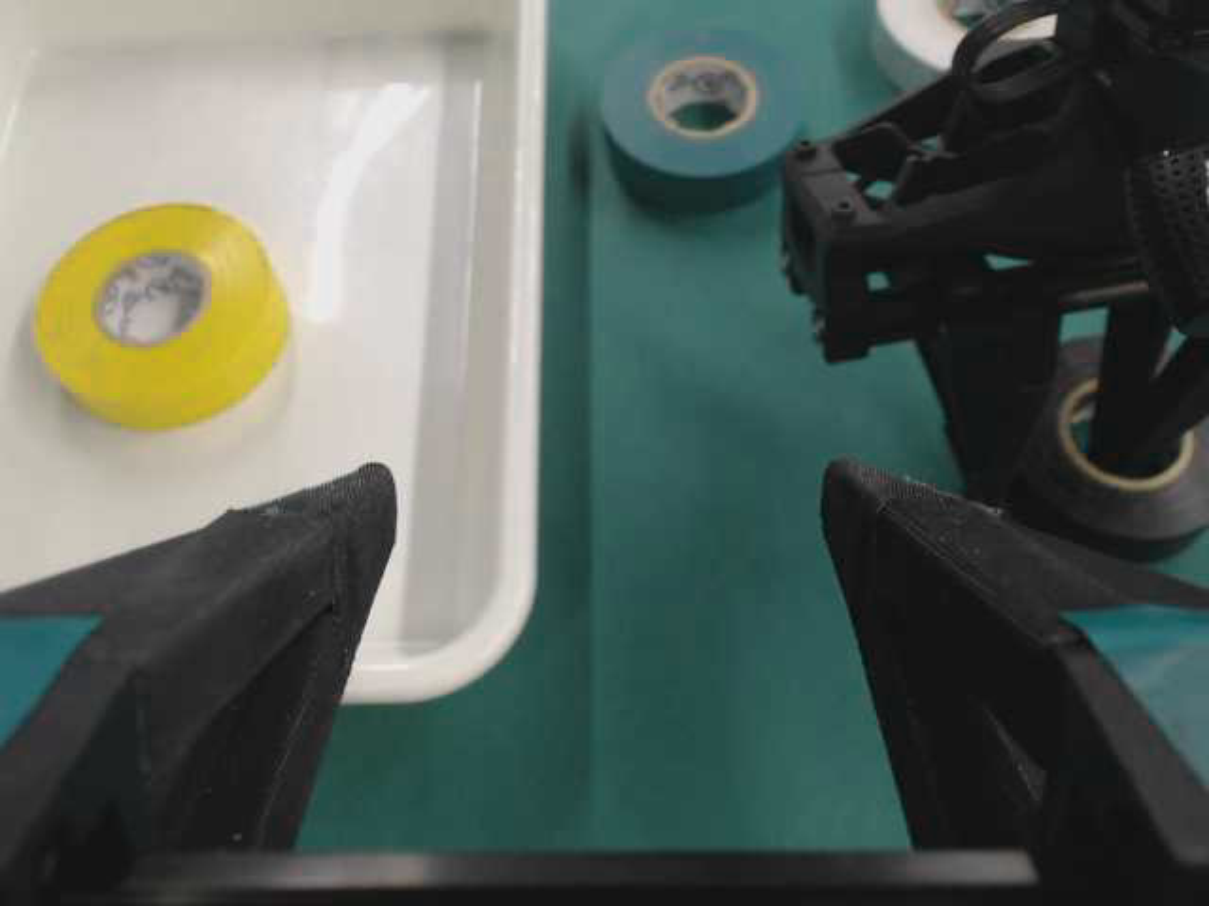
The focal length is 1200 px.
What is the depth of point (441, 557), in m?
0.35
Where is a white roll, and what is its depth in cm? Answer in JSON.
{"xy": [917, 33], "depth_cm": 42.0}
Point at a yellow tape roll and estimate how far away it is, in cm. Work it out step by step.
Pixel: (161, 325)
Edges: (54, 372), (268, 265)
Apparent size = sqrt((268 - 54)^2 + (372 - 265)^2) = 239 px
Physical size: about 7.2 cm
Distance from the camera = focal length * physical size / apparent size = 1200 * 7.2 / 239 = 36.2 cm
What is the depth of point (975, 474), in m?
0.31
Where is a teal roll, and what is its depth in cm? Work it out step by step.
Pixel: (699, 104)
Edges: (603, 120), (801, 120)
Apparent size = 801 - 603 = 198 px
Physical size: about 6.7 cm
Distance from the camera = focal length * physical size / apparent size = 1200 * 6.7 / 198 = 40.6 cm
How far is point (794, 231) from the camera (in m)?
0.30
